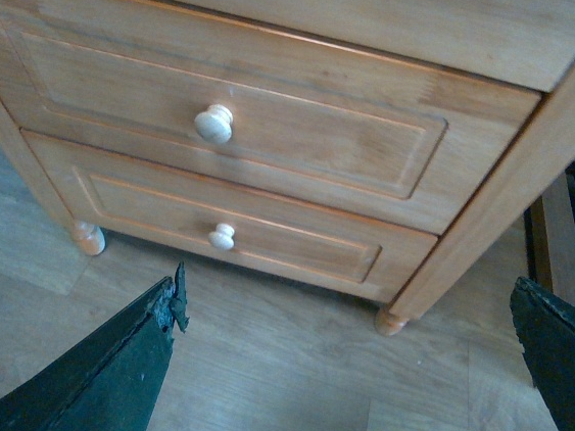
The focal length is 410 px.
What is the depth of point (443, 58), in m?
0.209
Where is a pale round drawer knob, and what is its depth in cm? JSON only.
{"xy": [213, 122], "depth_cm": 26.3}
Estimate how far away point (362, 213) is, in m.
0.331
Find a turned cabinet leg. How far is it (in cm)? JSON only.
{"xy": [388, 324], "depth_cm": 50.3}
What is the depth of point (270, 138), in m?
0.286
